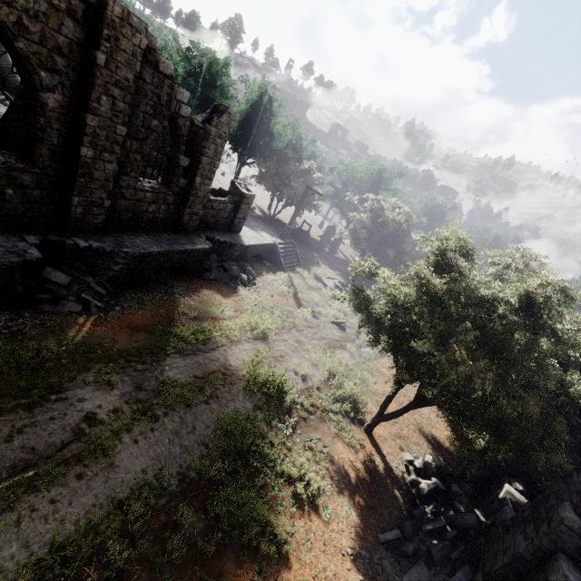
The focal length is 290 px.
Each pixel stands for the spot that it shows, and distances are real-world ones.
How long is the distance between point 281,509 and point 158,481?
2.93 m

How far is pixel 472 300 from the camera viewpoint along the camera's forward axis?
8.16m

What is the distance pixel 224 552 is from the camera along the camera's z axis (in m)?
5.65

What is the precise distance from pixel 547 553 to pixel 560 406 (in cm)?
495

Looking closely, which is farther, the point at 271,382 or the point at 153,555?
the point at 271,382

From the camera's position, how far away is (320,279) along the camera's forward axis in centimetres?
2559

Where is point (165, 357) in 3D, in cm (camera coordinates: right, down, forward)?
(-395, 211, 920)

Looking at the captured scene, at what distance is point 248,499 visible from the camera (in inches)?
254

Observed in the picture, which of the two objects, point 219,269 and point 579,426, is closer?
point 579,426

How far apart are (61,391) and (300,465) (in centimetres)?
627

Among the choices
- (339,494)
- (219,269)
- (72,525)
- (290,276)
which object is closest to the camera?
(72,525)

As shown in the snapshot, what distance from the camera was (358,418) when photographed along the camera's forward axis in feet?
36.7

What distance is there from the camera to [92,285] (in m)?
9.94

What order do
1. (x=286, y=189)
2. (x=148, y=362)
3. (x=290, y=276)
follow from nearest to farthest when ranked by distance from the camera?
1. (x=148, y=362)
2. (x=290, y=276)
3. (x=286, y=189)

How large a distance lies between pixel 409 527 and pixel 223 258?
14.5 meters

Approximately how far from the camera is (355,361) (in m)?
15.4

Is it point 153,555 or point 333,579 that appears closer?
point 153,555

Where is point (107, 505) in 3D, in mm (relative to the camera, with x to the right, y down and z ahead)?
(-3375, 3961, 5359)

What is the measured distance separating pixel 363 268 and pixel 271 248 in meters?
13.2

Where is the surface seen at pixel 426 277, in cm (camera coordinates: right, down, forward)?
(343, -33, 734)

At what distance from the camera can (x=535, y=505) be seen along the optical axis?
6.77 metres

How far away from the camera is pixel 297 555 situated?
618 cm

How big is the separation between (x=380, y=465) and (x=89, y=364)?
9.46 meters
